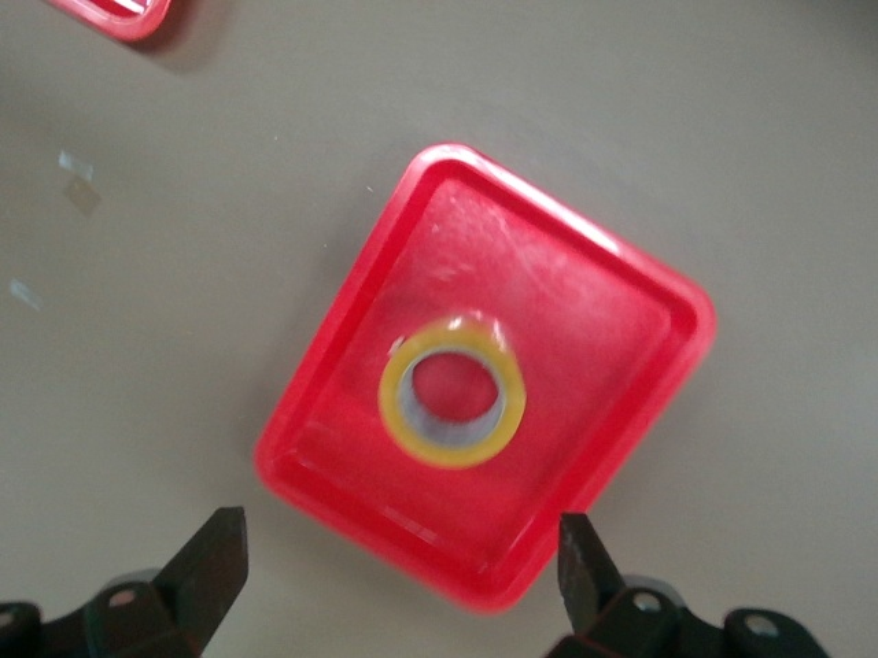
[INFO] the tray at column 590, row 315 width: 26.3 cm.
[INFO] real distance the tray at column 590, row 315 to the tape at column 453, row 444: 15.2 cm.
